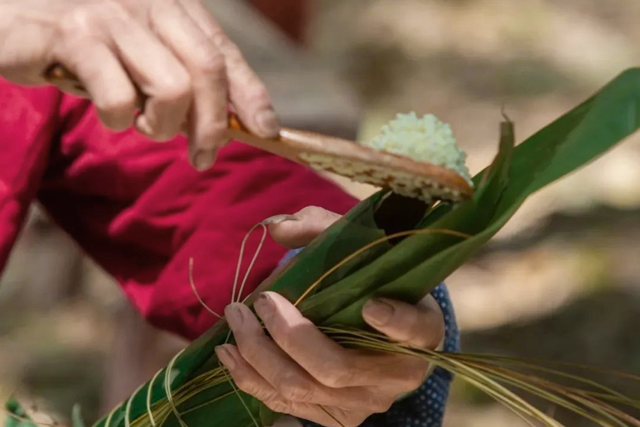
Q: Find the depth of the wooden spoon handle at 233,122.
A: about 646 millimetres
Q: Please report the distance between the lens and the thin twine at 375,244.
A: about 686 millimetres
Q: Camera distance of the brown wooden handle at 79,90?
A: about 676 millimetres
Q: I want to know how far the wooden spoon at 333,156 is from the camera.
A: about 617 millimetres
Q: Can you tell how far the green bamboo leaf at 421,243 is from the camera?
A: about 665 millimetres
Q: Estimate depth: the spot at 355,228.
A: about 696 millimetres
